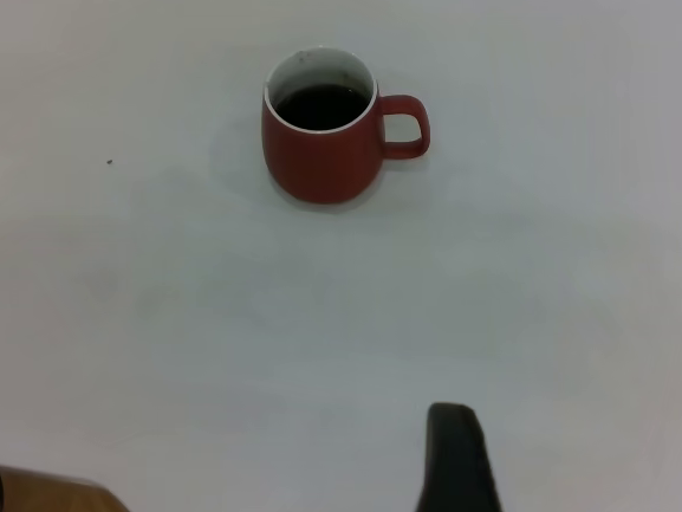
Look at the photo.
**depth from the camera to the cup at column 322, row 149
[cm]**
It's 49.1 cm away.

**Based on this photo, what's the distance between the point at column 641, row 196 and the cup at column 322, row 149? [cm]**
That's roughly 25.4 cm.

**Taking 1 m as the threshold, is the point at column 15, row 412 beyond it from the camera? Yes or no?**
No

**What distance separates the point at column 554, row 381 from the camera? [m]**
Approximately 0.489 m.

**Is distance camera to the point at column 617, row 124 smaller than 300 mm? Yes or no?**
No

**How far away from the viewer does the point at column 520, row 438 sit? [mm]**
471 mm from the camera.

